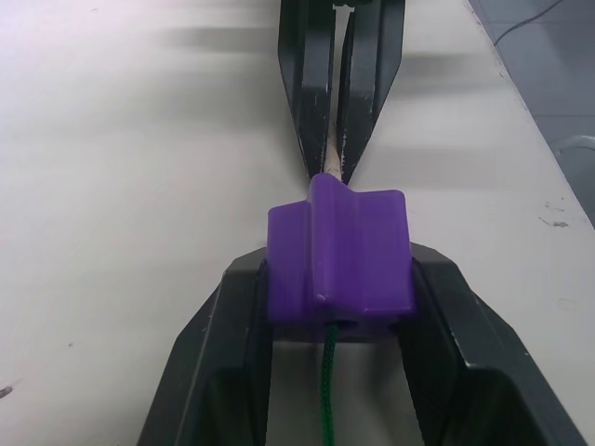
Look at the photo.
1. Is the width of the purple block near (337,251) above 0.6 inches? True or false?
True.
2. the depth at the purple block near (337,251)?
Approx. 2.8 inches.
